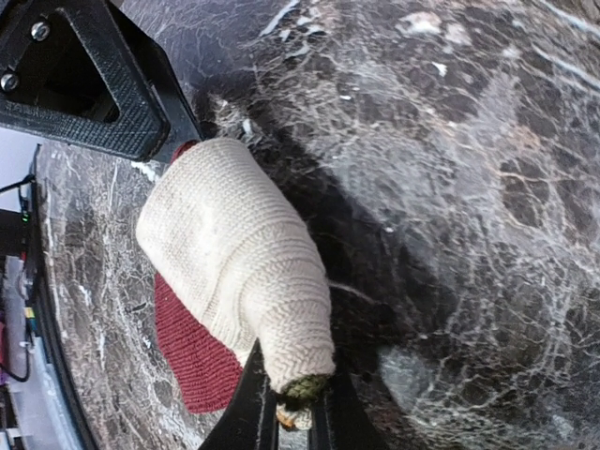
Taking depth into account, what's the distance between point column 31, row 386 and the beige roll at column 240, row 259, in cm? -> Roughly 47.4 cm.
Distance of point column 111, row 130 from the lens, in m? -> It's roughly 0.100 m from the lens.
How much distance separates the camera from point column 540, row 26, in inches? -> Around 2.8 in.
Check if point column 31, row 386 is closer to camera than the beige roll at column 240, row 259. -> no
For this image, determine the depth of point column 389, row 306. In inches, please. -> 3.5 in.
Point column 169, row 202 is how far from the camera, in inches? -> Its depth is about 3.9 in.
